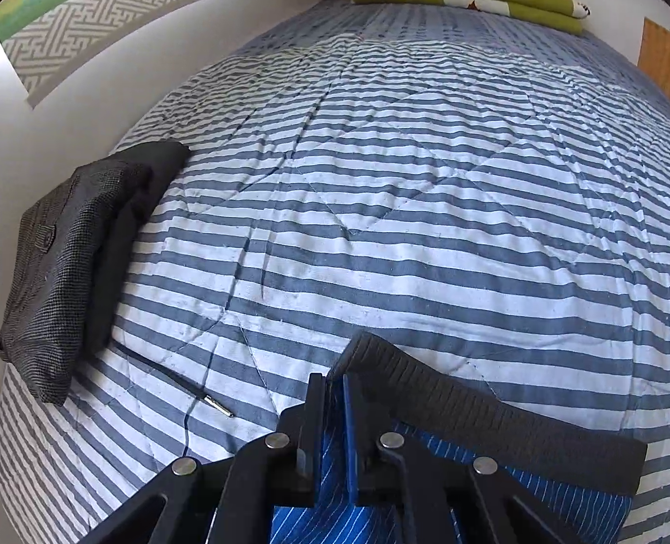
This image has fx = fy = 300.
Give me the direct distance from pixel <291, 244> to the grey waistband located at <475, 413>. 15.4cm.
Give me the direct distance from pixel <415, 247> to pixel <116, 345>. 24.4cm.
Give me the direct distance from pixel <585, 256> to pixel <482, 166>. 10.6cm.
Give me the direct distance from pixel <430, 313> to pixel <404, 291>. 2.0cm.
